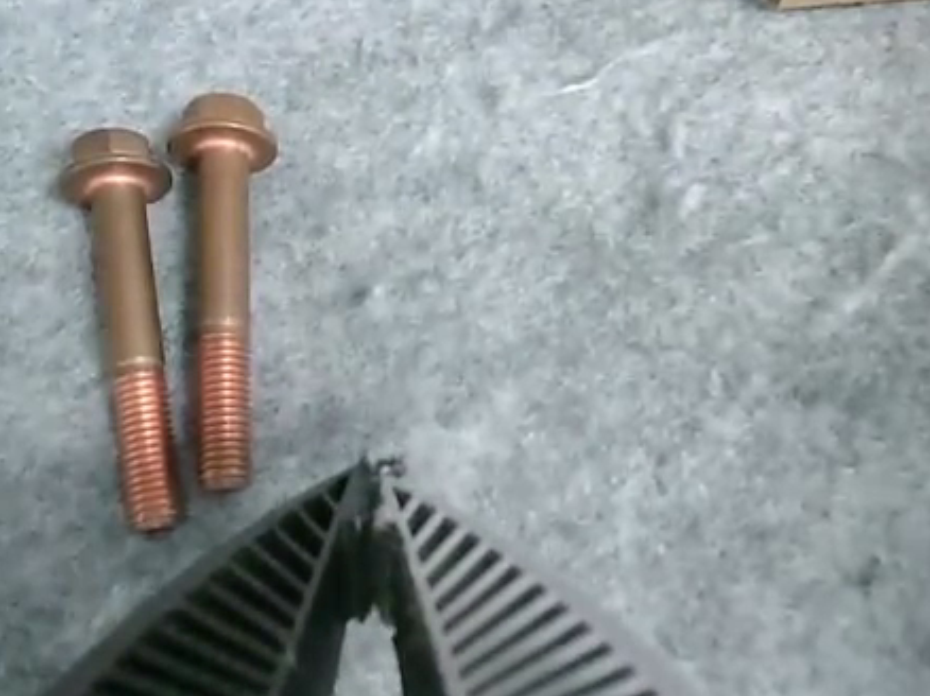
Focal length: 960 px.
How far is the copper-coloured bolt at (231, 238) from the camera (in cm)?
18.0
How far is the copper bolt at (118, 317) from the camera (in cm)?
17.7
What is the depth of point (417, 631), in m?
0.10
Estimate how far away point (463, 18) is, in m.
0.20
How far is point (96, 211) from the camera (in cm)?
17.8
